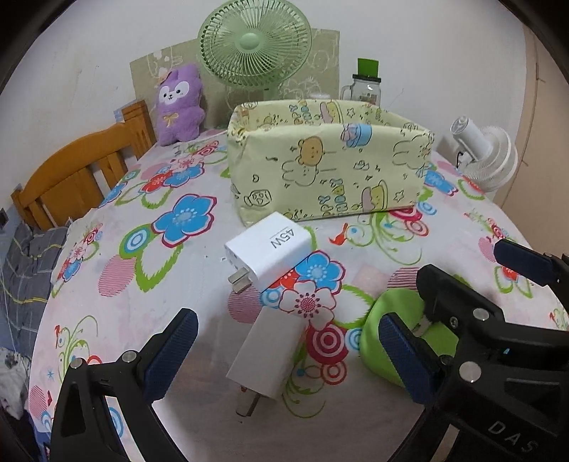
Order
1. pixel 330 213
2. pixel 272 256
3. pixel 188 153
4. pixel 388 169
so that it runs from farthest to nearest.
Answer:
pixel 188 153 → pixel 330 213 → pixel 388 169 → pixel 272 256

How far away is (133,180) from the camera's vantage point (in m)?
0.337

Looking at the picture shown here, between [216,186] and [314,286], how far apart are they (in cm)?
19.9

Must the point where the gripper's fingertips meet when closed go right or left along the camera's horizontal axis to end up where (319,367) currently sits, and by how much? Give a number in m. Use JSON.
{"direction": "right", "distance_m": 0.021}

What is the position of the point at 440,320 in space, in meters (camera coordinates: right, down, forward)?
(0.065, 0.030, 0.072)

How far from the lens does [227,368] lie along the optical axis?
0.412 feet

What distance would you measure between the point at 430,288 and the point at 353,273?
0.287 ft

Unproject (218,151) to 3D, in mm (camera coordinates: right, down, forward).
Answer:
(-130, -185, 374)

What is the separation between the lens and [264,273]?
15.3cm

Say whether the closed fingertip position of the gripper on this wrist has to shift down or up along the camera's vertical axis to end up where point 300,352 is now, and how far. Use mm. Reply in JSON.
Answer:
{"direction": "down", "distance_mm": 34}

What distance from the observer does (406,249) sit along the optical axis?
18.8 cm

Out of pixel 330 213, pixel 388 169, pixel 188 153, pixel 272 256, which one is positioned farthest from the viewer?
pixel 188 153

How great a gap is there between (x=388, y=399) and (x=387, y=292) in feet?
0.261

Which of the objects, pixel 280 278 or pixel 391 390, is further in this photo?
pixel 280 278

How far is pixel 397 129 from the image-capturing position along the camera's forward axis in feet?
0.502

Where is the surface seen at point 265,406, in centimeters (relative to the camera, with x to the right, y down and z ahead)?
(-1.3, 9.7, 10.8)

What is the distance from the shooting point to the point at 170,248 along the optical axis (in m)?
0.203

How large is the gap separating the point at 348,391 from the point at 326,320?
5.3cm

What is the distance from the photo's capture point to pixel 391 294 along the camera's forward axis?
15.0 centimetres

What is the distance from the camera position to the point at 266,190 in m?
0.177

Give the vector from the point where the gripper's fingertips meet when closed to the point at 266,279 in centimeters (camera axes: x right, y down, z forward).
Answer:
(-1.4, -1.2, 2.7)

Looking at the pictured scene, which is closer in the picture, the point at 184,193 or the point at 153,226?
the point at 153,226

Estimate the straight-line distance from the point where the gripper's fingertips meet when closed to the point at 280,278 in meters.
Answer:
0.046

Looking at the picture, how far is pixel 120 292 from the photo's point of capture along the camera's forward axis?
167 mm

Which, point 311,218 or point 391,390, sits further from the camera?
point 311,218

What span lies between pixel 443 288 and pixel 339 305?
0.086 m

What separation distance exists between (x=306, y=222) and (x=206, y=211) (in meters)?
0.117
